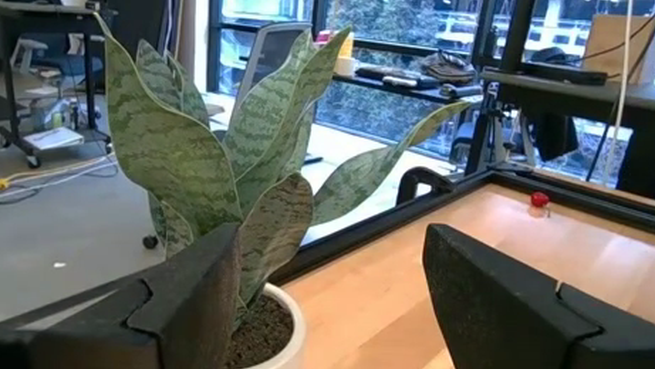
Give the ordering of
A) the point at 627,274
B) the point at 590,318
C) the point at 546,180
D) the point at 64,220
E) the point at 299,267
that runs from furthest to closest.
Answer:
the point at 64,220
the point at 546,180
the point at 627,274
the point at 299,267
the point at 590,318

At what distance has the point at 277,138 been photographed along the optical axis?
213 millimetres

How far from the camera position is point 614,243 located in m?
0.634

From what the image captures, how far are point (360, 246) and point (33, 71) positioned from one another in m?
3.436

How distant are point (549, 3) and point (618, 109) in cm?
257.2

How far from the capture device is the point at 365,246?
545mm

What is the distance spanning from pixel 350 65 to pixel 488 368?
8.885 feet

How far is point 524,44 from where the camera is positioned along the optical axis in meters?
1.163

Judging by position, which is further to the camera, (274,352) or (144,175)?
(274,352)

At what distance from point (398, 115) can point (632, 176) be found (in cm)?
253.0

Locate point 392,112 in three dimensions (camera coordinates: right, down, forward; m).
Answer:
(0.488, -0.547, 3.513)

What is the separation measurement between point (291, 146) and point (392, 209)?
41.6 centimetres

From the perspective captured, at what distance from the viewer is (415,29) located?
3609 millimetres

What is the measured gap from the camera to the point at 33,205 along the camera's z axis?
2.439m

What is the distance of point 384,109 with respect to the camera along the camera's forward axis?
3.549 metres

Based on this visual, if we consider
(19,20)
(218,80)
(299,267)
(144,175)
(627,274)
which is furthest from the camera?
(218,80)

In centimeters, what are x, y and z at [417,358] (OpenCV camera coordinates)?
(7.0, 13.8, 37.7)

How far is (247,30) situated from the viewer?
436.3 cm

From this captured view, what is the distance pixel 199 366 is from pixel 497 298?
51mm

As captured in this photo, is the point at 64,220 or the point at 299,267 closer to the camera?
the point at 299,267

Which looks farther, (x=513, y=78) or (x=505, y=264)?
(x=513, y=78)

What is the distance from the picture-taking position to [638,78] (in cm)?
113.8

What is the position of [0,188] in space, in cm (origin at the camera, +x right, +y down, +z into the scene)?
(-191.8, 2.3, 254.6)
